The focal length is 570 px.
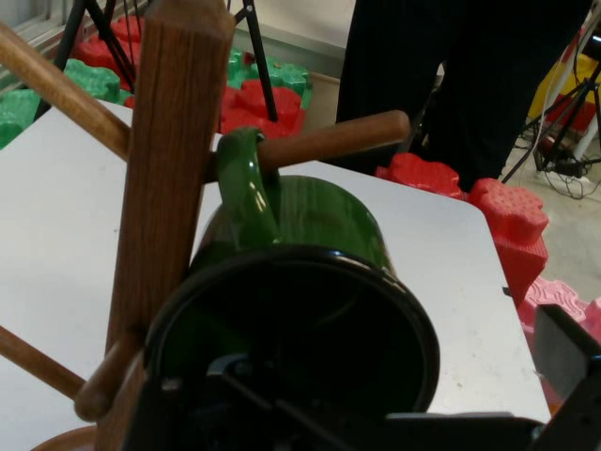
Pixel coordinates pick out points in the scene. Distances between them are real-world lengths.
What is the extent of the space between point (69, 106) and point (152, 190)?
33mm

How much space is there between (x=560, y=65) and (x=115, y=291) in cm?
312.5

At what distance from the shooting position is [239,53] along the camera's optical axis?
1.244 meters

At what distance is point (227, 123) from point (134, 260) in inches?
31.07

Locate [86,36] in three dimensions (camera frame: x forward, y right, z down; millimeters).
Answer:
(1051, -392, -347)

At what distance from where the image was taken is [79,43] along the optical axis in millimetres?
1028

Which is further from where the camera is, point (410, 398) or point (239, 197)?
point (410, 398)

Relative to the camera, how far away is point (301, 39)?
125.5cm

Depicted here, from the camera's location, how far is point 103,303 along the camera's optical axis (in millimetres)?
491

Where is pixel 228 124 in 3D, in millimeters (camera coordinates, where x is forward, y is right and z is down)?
(944, -120, -168)

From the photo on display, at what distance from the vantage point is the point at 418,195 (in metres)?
0.789

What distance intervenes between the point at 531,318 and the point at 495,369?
20.75 inches

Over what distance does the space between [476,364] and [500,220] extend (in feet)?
1.427

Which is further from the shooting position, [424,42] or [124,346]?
[424,42]

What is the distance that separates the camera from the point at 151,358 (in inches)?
6.65

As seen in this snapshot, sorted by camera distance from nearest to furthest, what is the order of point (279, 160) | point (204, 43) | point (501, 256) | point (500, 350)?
1. point (204, 43)
2. point (279, 160)
3. point (500, 350)
4. point (501, 256)

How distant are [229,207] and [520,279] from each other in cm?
89.0

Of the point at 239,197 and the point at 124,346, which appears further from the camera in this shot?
the point at 124,346

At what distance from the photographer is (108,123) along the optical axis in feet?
0.541

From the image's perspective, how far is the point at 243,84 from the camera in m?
1.074

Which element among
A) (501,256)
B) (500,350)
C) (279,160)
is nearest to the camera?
(279,160)

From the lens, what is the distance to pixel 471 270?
67.0 centimetres

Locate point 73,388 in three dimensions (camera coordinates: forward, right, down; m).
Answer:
(0.236, -0.094, 0.067)
